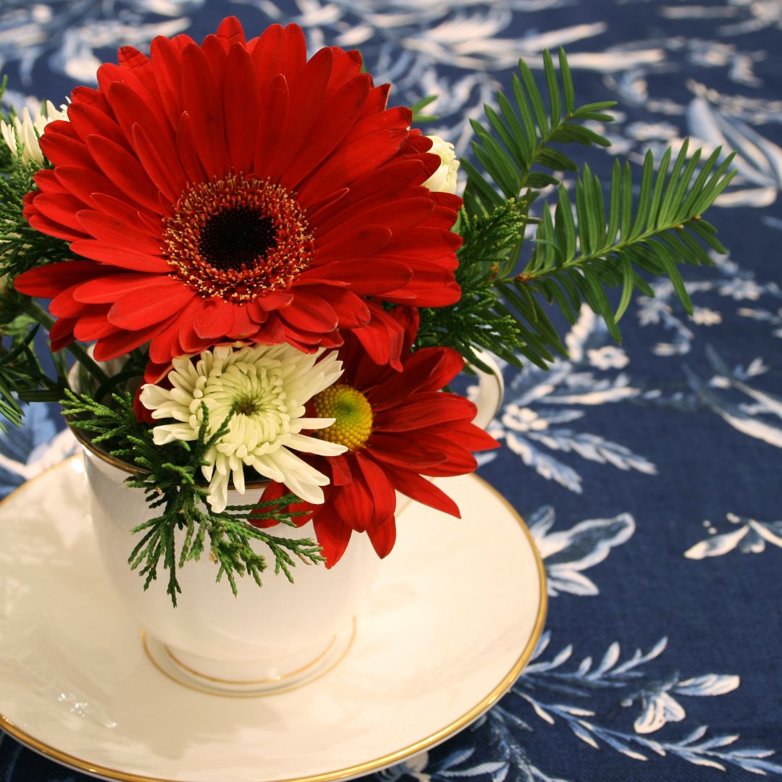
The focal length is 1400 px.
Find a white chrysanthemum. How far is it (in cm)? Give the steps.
Position in the image: (255, 415)
Endpoints: (143, 389), (344, 447)
Size in the image = √((344 − 143)² + (447 − 389)²) = 209 px
Real size ≈ 4.6 cm
Depth = focal length × real size ÷ size in the image = 1400 × 4.6 ÷ 209 = 30.8 cm
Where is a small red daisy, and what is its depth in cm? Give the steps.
Position in the image: (389, 441)
Endpoints: (326, 565), (436, 347)
Size in the image = √((436 − 326)² + (565 − 347)²) = 244 px
Real size ≈ 5.8 cm
Depth = focal length × real size ÷ size in the image = 1400 × 5.8 ÷ 244 = 33.3 cm
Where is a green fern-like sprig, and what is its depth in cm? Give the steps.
Position in the image: (582, 223)
Endpoints: (563, 51), (563, 352)
Size in the image = 352 − 51 = 301 px
Real size ≈ 7.7 cm
Depth = focal length × real size ÷ size in the image = 1400 × 7.7 ÷ 301 = 35.8 cm
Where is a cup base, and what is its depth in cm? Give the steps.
Position in the image: (245, 685)
Endpoints: (160, 671), (339, 663)
Size in the image = √((339 − 160)² + (671 − 663)²) = 179 px
Real size ≈ 5.0 cm
Depth = focal length × real size ÷ size in the image = 1400 × 5.0 ÷ 179 = 39.1 cm
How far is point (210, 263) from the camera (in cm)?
32.0
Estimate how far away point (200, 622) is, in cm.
36.7
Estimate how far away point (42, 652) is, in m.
0.40
